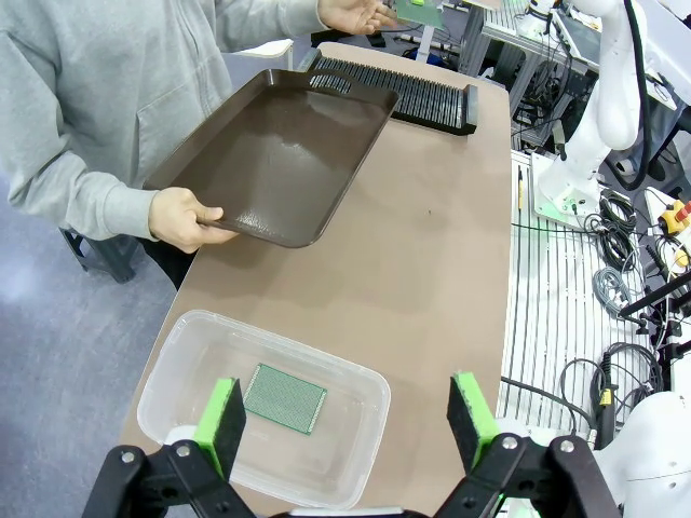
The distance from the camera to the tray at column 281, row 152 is 61 cm.
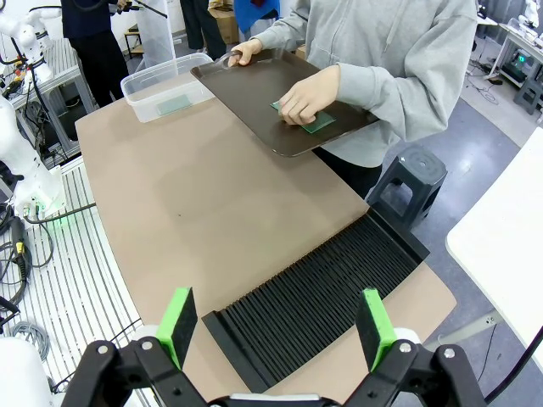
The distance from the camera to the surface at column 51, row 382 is 56 cm.
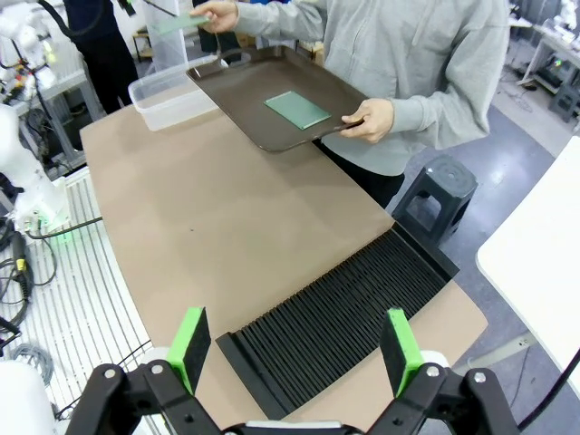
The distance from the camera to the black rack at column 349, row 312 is 60 cm.
